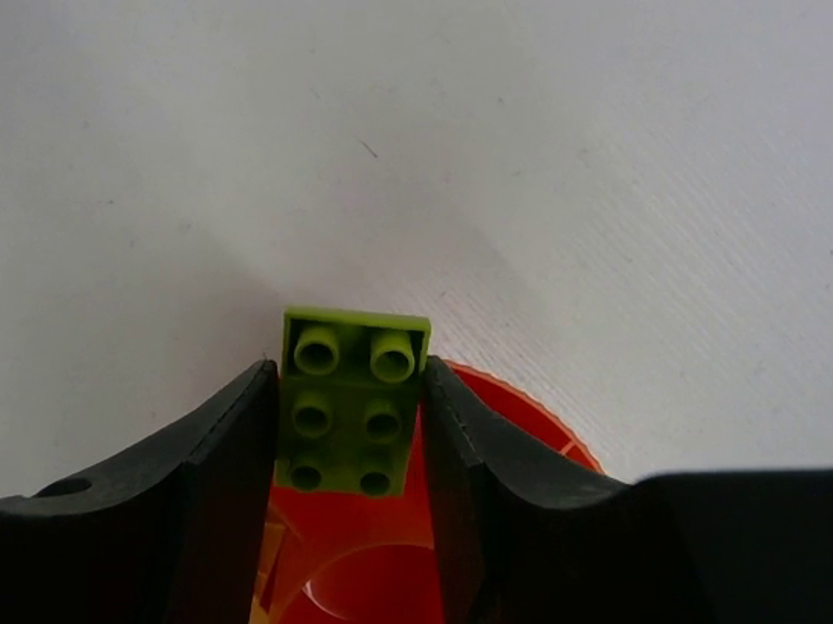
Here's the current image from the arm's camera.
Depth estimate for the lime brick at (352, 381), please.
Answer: Approximately 13 centimeters.
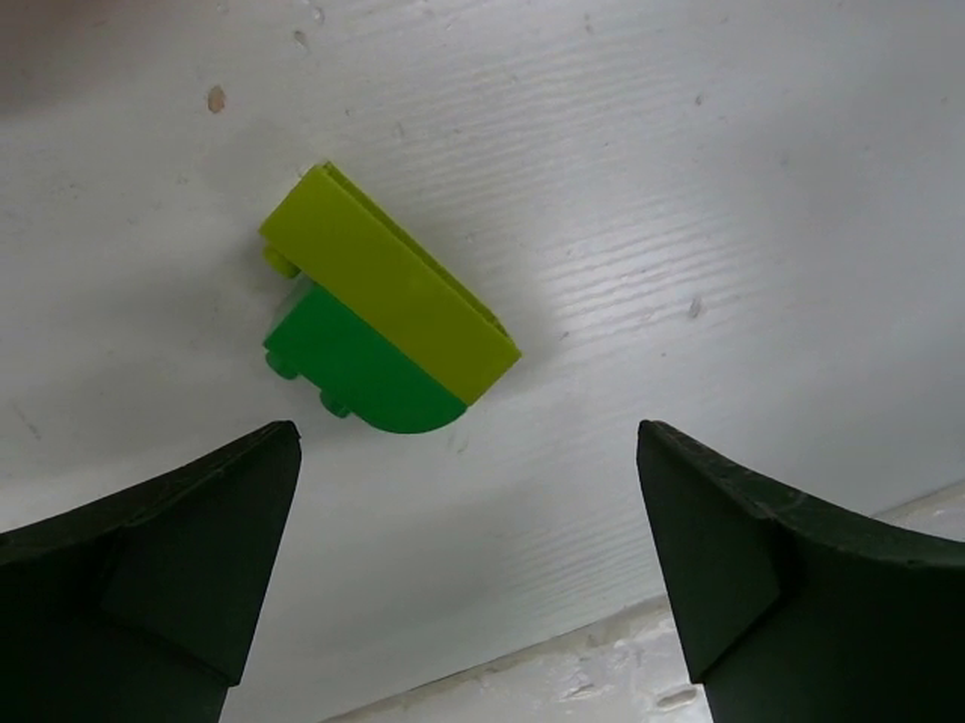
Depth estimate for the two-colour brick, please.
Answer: Approximately 13 centimeters.
